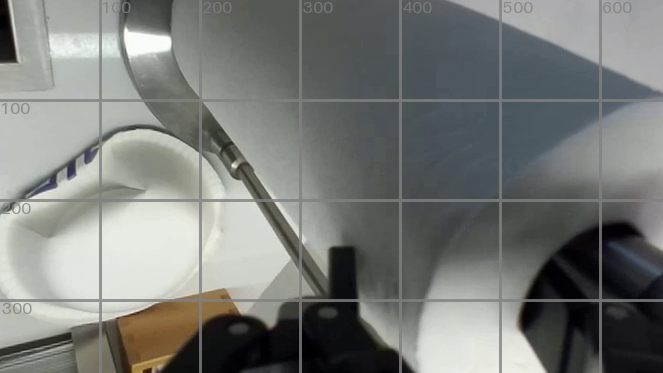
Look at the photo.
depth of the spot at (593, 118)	12.9 cm
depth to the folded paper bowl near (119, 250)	37.2 cm
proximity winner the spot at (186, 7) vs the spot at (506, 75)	The spot at (506, 75)
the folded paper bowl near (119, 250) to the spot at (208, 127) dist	10.0 cm
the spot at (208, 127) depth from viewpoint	38.6 cm
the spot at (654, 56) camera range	60.7 cm
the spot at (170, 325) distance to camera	42.9 cm
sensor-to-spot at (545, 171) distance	12.8 cm
